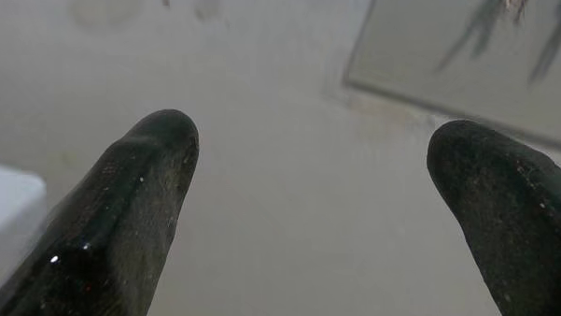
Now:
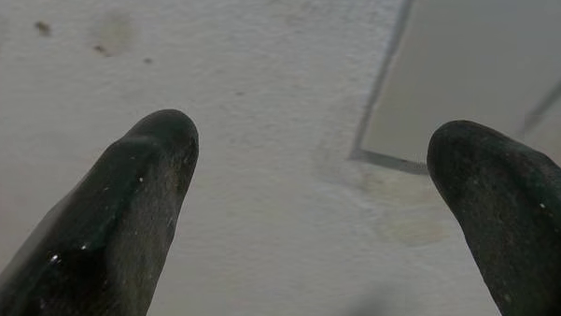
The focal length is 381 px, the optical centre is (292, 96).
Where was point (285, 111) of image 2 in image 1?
[304, 55]
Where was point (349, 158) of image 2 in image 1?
[340, 85]
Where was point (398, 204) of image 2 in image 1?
[367, 114]
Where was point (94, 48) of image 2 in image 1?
[195, 14]
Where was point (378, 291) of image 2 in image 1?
[354, 174]
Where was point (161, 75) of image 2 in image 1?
[233, 31]
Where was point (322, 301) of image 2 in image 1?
[319, 182]
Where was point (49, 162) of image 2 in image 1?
[154, 86]
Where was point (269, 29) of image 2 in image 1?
[298, 7]
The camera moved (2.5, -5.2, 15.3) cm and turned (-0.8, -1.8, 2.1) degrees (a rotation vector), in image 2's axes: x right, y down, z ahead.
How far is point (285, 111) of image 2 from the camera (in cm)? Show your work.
In image 1: (304, 55)
Lens distortion: small
Corrected for the turn = (304, 55) rotated by (0.8, 1.8, -2.1) degrees = (314, 49)
Parallax in y = 49 - 111 = -62 px
Pixels from centre = 49 - 96 = -47 px
Depth = (focal length * move down - pixels from centre * move ahead) / parallax = (381 * (-5.2) - (-47) * 15.3) / (-62) = (-1981.2 - (-719.1)) / (-62) = -1262.1 / (-62) = 20.4 cm
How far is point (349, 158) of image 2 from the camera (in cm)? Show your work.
In image 1: (340, 85)
Lens distortion: small
Corrected for the turn = (340, 85) rotated by (0.8, 1.8, -2.1) degrees = (352, 78)
Parallax in y = 78 - 158 = -80 px
Pixels from centre = 78 - 96 = -18 px
Depth = (focal length * move down - pixels from centre * move ahead) / parallax = (381 * (-5.2) - (-18) * 15.3) / (-80) = (-1981.2 - (-275.4)) / (-80) = -1705.8 / (-80) = 21.3 cm
